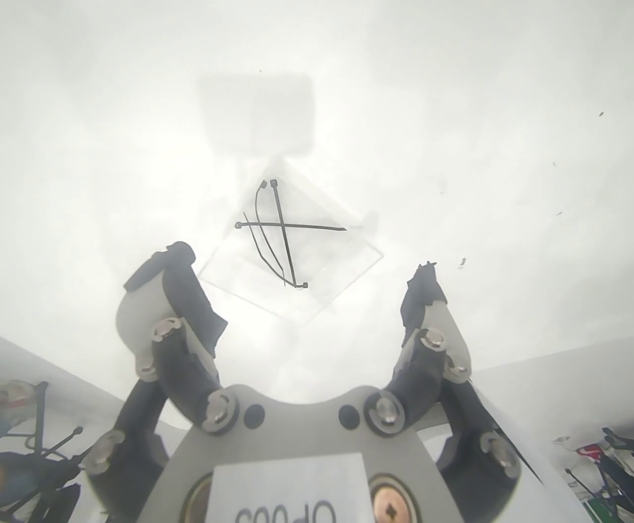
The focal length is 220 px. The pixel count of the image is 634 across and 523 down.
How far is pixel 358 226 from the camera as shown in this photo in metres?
0.183

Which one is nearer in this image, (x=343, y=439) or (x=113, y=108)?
(x=343, y=439)

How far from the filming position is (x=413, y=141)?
150 millimetres

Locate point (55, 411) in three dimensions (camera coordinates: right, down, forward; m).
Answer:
(-1.956, 1.188, 1.733)

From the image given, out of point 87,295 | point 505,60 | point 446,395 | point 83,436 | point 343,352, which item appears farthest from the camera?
point 83,436

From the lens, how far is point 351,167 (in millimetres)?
158

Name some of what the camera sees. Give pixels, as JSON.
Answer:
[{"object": "flat clear tray", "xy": [343, 270]}]

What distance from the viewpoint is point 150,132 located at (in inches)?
5.67

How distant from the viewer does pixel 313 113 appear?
0.140 m

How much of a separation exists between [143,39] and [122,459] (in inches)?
7.41

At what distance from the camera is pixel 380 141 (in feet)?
0.490

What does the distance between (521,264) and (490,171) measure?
0.108 metres

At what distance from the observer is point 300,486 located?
4.7 centimetres

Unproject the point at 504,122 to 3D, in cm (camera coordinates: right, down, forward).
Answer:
(13.1, -9.0, 14.5)

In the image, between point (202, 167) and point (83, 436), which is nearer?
point (202, 167)

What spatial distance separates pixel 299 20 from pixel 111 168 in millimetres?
152

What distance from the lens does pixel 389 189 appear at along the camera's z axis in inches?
6.58

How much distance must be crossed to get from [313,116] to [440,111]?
0.265 ft
